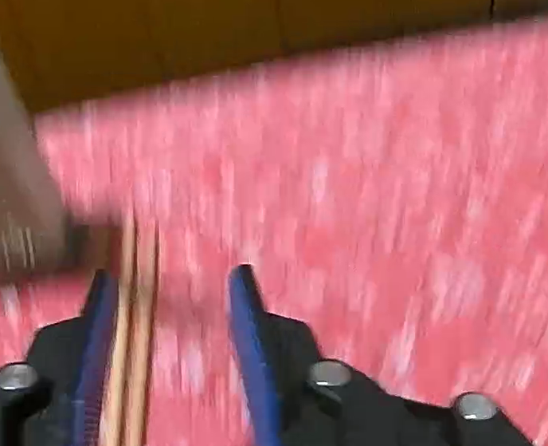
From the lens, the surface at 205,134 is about 365 mm away.
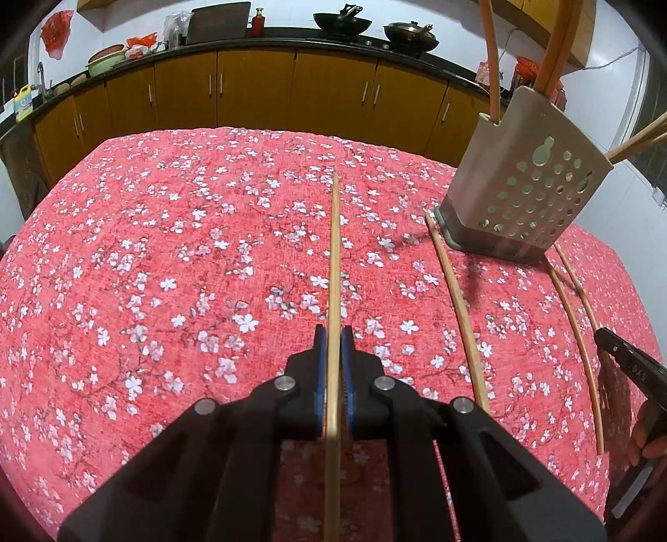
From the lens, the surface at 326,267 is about 163 mm away.
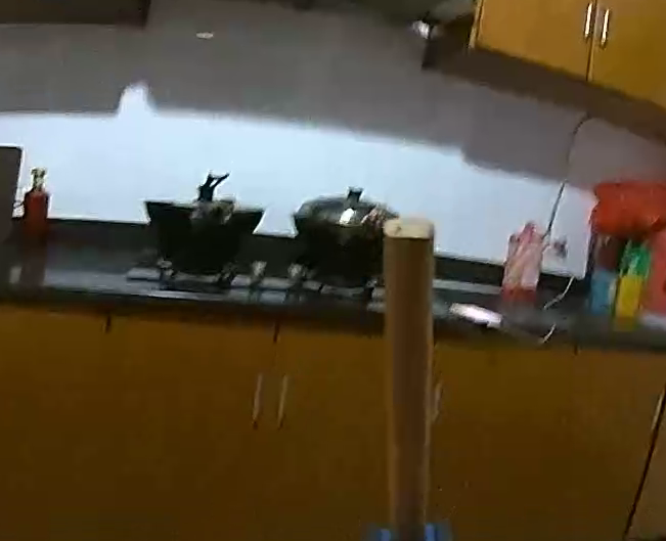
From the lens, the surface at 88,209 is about 1838 mm away.
